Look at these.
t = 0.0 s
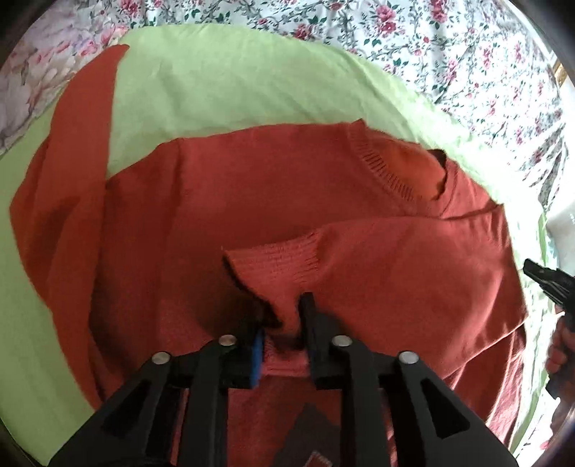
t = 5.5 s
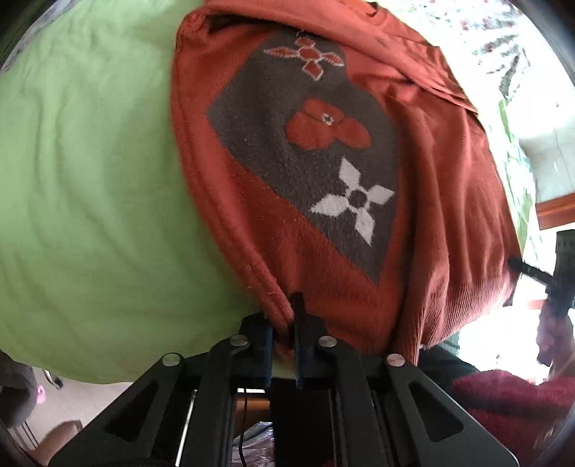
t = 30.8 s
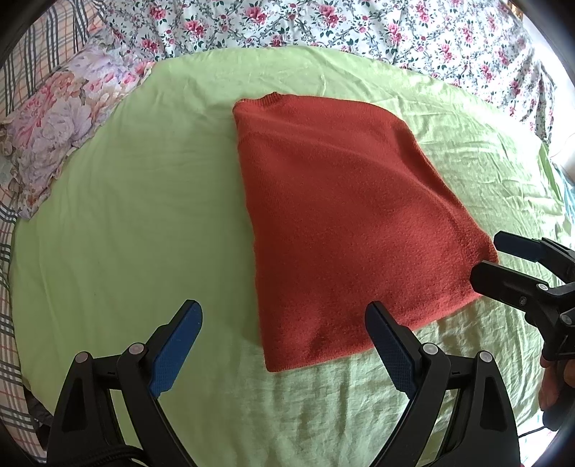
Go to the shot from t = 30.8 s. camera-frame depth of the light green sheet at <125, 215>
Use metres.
0.211
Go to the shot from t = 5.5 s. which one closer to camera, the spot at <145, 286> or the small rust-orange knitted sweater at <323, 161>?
spot at <145, 286>
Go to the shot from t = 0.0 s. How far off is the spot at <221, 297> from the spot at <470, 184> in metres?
0.338
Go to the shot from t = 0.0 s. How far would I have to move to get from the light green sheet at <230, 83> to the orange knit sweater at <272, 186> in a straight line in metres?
0.133
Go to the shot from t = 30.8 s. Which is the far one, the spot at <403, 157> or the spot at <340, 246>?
spot at <403, 157>
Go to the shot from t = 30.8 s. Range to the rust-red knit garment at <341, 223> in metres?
0.161
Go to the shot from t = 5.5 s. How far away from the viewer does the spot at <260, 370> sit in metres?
0.067
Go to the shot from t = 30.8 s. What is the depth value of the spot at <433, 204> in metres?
0.175
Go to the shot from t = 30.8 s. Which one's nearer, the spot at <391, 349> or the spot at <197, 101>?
spot at <391, 349>
